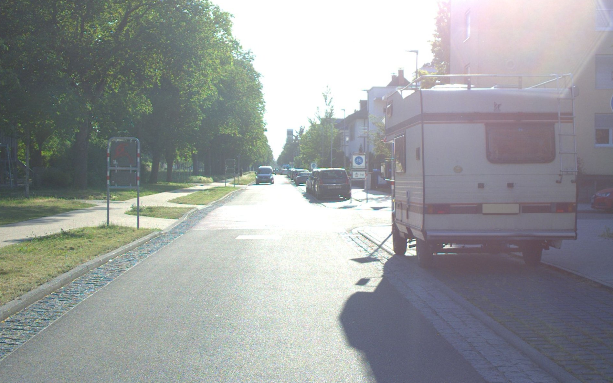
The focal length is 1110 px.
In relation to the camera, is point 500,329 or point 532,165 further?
point 532,165

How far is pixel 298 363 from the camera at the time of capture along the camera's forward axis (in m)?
8.73

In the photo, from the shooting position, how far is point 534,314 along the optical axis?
38.4 ft

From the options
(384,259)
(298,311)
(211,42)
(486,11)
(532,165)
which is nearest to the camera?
(298,311)

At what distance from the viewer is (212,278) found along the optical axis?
1513cm

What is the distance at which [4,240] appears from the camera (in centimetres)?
2099

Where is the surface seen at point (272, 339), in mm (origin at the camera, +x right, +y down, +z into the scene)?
(-304, 1304, 9836)

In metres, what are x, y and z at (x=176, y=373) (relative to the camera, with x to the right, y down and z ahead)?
(-0.97, 1.36, 8.32)

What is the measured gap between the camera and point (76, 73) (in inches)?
1569

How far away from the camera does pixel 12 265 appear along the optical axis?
52.6 ft

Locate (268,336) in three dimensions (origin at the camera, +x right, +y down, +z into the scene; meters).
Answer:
(-0.34, 1.31, 10.03)

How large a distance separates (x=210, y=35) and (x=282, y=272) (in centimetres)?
3589

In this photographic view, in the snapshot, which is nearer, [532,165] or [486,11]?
[532,165]

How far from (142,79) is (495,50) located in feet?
55.7

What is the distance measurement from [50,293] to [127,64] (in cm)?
3424

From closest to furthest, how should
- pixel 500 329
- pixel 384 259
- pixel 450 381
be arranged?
pixel 450 381
pixel 500 329
pixel 384 259

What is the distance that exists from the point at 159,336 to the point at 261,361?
1.65m

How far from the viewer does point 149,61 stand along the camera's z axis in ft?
152

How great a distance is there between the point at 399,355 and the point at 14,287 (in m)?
5.87

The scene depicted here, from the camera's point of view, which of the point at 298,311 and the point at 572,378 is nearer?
the point at 572,378

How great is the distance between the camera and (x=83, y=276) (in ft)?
49.4

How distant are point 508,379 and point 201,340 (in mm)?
2824

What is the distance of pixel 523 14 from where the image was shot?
5223 cm
